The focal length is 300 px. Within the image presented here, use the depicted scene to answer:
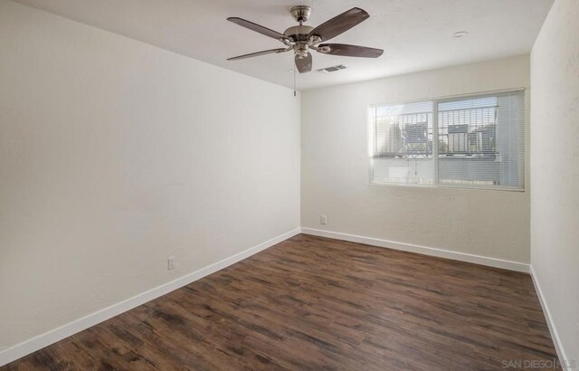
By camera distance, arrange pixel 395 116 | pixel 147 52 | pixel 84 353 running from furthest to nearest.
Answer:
1. pixel 395 116
2. pixel 147 52
3. pixel 84 353

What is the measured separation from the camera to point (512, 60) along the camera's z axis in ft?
11.0

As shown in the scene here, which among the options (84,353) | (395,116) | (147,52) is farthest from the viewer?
(395,116)

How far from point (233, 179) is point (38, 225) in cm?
204

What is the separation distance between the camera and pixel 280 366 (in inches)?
76.9

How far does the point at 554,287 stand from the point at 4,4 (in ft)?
14.1

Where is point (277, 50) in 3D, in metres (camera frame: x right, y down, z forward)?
(-0.09, -0.99, 2.17)

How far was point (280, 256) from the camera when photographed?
13.4ft

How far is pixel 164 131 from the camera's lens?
2975 mm

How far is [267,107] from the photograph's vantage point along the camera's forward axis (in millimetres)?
4348

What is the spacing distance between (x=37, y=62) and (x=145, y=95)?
80 cm

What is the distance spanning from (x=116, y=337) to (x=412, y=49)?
3.75 meters

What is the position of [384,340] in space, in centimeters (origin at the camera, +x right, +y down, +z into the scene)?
(71, 116, 221)

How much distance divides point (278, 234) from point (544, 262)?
10.5 feet

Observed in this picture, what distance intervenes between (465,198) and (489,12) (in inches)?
86.6

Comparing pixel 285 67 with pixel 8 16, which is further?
pixel 285 67

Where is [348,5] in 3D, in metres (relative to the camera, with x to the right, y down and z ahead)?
(0.43, -1.29, 2.12)

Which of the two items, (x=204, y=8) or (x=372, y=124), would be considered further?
(x=372, y=124)

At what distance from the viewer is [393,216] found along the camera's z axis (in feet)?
14.1

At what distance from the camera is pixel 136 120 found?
8.95 feet

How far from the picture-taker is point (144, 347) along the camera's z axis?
2.18 meters

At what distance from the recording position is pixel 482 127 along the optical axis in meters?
3.62

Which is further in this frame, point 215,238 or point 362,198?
point 362,198
